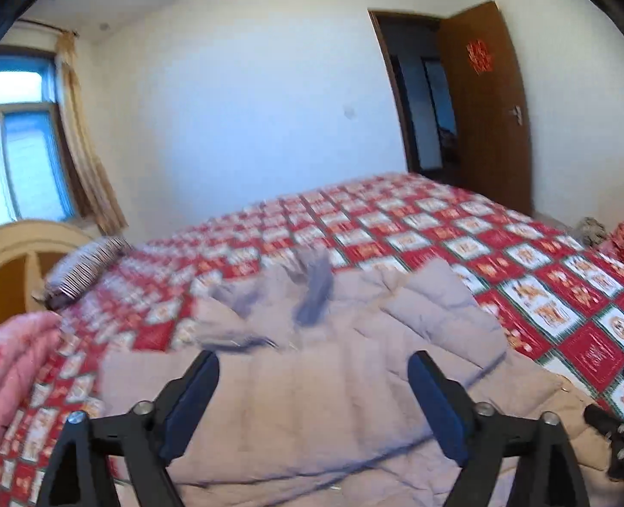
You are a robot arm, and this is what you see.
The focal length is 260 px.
[request] Is the point at 151,189 more remote from the camera than the point at 458,331?
[reply] yes
[request] Would you say the point at 190,104 lies more than 2.5 meters from where the camera is?
[reply] no
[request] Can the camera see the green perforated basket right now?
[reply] no
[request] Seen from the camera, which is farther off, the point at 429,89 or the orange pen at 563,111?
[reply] orange pen not found
[request] Range to the pale quilted coat at 310,405?
[reply] ~0.24 meters
